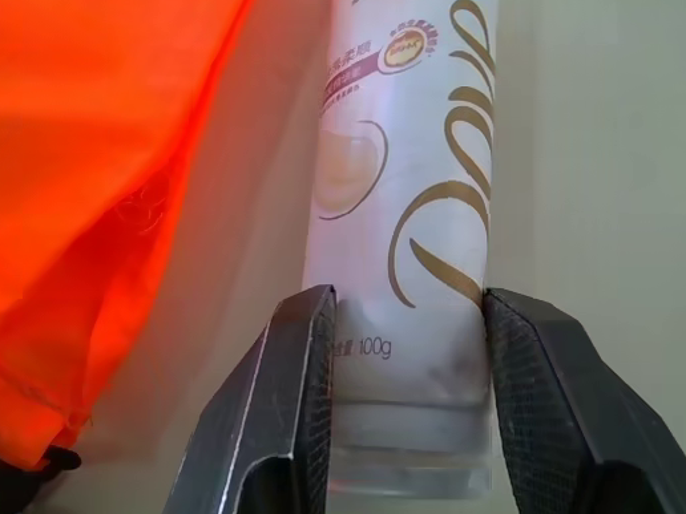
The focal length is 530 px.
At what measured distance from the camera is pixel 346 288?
9.8 centimetres

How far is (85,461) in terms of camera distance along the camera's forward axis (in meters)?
0.12

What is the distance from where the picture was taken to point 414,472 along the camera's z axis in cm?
8.8

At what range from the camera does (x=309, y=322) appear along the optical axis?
7.8 cm

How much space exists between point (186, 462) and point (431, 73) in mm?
85

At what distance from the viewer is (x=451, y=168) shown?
9.9 centimetres

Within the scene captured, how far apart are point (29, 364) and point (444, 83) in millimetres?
101

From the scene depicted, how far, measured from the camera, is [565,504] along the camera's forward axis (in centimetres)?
6.1

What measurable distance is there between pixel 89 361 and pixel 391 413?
0.07m

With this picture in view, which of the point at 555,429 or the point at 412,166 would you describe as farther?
the point at 412,166

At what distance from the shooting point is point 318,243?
0.358 feet

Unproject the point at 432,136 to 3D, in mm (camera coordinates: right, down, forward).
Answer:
(17, -23, 102)

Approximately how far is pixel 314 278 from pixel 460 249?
0.098ft

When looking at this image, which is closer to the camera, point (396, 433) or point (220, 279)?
point (396, 433)

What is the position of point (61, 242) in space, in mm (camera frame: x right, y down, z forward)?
(-60, -3, 114)

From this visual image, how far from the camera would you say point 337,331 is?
0.313ft

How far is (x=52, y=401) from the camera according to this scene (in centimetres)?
10.6

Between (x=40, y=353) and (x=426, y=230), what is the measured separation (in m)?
0.08

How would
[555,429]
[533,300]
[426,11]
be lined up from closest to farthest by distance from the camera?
[555,429] → [533,300] → [426,11]

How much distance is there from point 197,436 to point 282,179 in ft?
0.31

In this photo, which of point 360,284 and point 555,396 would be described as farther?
point 360,284

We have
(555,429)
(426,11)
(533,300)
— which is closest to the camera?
(555,429)

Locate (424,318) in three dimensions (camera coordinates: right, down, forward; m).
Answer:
(0.014, 0.010, 0.090)
